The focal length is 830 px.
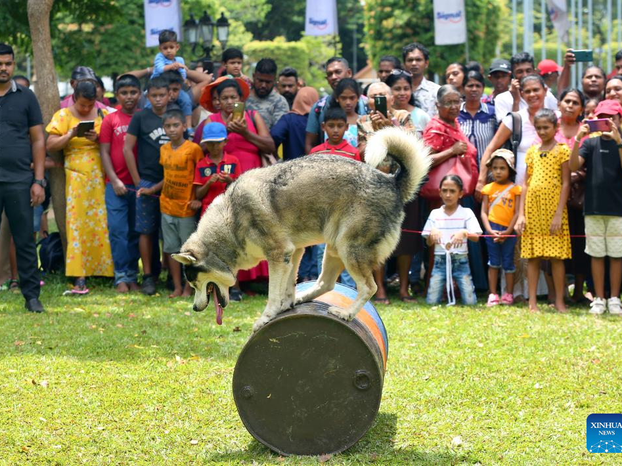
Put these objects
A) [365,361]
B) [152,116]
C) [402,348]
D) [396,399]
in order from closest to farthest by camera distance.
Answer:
[365,361]
[396,399]
[402,348]
[152,116]

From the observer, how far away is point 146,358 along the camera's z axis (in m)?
8.44

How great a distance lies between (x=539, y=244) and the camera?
10349 millimetres

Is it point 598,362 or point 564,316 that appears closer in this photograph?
point 598,362

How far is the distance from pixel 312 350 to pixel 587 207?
5.51 metres

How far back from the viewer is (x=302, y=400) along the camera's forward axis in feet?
19.7

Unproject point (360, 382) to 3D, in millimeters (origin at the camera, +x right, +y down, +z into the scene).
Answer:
(355, 1078, 5980)

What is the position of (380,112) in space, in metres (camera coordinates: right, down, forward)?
(0.85, -1.47, 10.11)

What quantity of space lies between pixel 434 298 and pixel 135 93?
5.13m

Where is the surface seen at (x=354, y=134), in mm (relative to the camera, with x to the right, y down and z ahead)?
(563, -1276, 10772)

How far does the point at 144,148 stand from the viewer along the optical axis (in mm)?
11454

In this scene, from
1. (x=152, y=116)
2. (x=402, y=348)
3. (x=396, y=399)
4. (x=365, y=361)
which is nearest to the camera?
(x=365, y=361)

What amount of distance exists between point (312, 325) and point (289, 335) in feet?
0.60

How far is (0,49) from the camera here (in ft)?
32.3

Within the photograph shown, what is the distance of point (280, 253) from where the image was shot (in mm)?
6197

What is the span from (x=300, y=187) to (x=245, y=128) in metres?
4.96

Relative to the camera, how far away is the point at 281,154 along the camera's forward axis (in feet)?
41.6

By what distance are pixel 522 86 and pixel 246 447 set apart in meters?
6.88

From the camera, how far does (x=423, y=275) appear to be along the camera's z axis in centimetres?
1266

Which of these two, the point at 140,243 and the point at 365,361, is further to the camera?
the point at 140,243

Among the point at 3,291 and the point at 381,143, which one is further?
the point at 3,291

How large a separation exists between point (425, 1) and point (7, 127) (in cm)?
3037

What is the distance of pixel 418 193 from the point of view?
36.8 feet
